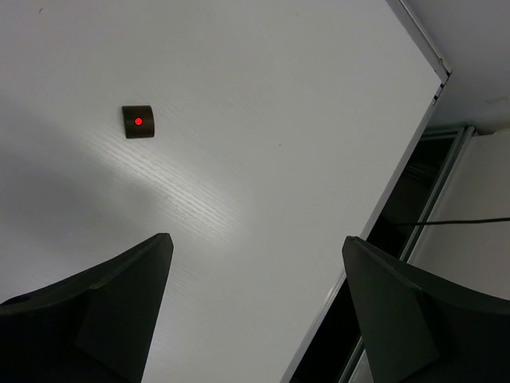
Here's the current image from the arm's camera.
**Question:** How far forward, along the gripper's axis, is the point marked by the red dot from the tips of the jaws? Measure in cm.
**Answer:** approx. 20 cm

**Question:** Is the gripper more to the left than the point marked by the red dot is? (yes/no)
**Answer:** no

